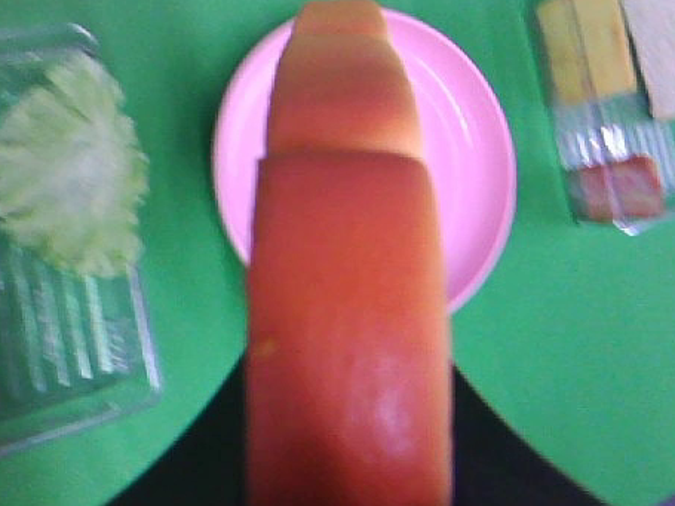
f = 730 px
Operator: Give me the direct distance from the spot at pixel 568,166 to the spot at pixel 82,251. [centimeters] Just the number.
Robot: 35.1
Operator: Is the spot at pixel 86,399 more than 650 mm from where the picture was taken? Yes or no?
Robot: no
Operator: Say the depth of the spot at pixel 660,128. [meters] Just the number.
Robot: 0.594
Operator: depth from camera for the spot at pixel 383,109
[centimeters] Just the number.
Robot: 7.9
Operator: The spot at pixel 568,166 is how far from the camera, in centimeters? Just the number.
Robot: 54.4
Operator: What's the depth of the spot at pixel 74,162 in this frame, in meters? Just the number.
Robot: 0.380
